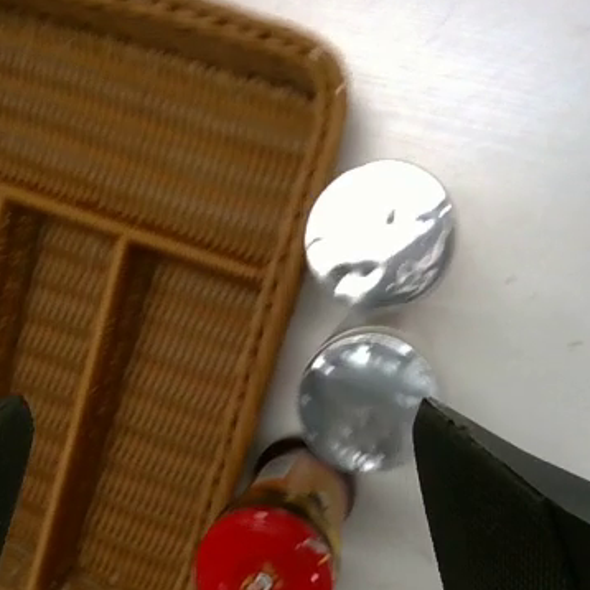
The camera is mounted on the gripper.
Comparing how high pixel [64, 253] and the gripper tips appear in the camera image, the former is higher.
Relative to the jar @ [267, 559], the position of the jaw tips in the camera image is higher.
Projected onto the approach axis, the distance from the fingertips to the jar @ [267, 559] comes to 1in.
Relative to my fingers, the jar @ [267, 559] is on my right.
